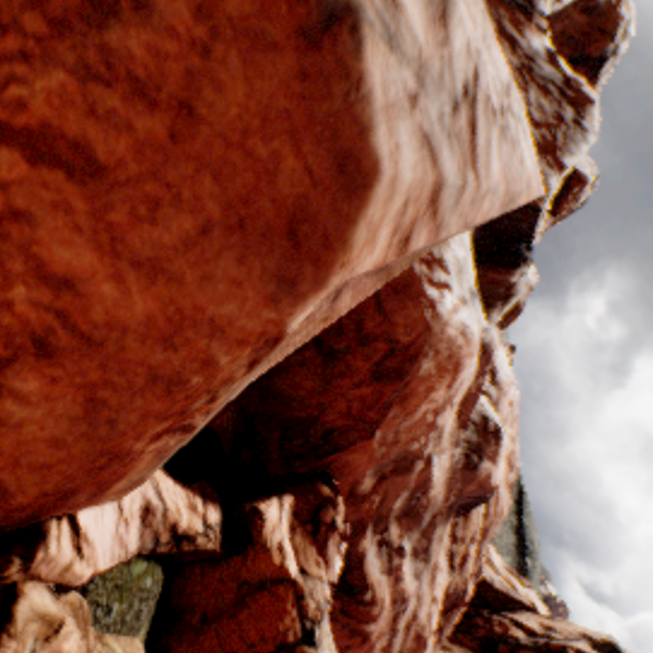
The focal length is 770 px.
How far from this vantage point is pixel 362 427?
214 inches

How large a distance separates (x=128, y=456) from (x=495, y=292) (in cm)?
505

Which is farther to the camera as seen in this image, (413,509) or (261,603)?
(413,509)

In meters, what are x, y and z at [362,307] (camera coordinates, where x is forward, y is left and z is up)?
(5.11, -0.19, 0.10)

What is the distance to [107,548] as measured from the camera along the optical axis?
3.41m

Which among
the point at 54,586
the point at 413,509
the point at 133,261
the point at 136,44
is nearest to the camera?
the point at 136,44

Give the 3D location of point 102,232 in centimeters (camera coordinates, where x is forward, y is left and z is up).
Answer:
(212, 63, 26)

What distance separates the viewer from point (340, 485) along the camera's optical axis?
18.8 ft

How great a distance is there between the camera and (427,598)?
7749mm

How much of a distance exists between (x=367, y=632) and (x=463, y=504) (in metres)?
1.79

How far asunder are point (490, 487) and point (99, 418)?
19.7 ft

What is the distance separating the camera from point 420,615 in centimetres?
763

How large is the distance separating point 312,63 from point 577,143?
18.3 ft

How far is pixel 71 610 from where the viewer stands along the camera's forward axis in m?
3.25

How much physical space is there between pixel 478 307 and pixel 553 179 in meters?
1.43

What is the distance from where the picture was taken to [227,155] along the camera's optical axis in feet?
7.40

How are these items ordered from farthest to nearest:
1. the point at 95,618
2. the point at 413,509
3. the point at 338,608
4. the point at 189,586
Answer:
the point at 413,509, the point at 338,608, the point at 189,586, the point at 95,618

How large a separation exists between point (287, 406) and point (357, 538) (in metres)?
1.48

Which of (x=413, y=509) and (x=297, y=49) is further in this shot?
(x=413, y=509)

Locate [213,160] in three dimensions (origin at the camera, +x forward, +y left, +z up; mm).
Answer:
(2235, 334, 465)

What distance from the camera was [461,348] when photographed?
575 cm

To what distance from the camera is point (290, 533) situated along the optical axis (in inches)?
201
